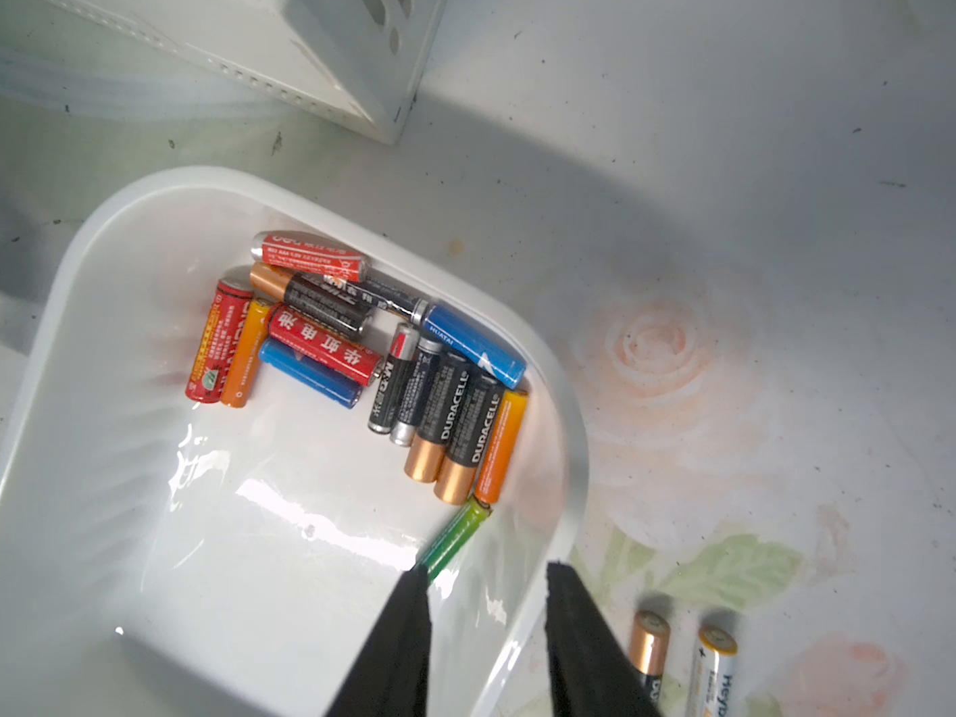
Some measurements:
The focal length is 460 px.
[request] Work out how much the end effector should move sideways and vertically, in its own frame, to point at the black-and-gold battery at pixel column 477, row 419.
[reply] Right 0.001 m; down 0.024 m.
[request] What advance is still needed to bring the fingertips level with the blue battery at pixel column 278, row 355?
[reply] 0.097 m.
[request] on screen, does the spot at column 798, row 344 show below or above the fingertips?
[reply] Above.
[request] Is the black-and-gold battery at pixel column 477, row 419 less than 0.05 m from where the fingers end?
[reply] No.
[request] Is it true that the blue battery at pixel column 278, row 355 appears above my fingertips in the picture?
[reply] Yes.
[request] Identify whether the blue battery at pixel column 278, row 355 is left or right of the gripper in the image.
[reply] Left.
